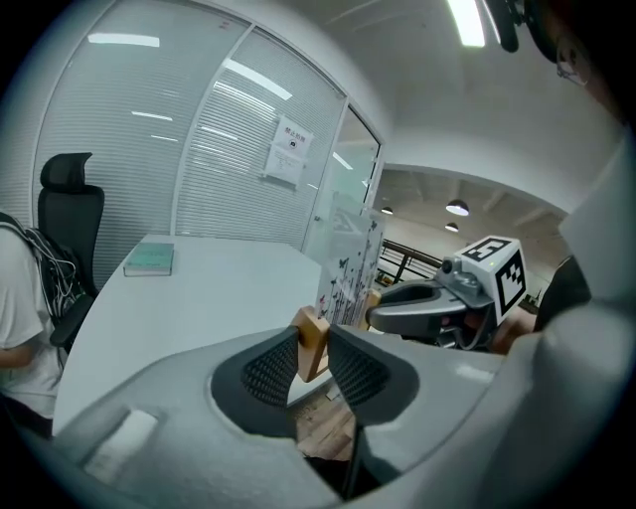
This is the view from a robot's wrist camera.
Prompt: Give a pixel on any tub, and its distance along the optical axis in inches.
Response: I don't see the tub anywhere in the frame.

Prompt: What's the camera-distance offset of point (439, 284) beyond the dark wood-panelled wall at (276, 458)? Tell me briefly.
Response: I can't tell, because I don't see any dark wood-panelled wall.

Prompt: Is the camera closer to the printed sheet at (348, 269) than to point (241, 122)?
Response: yes

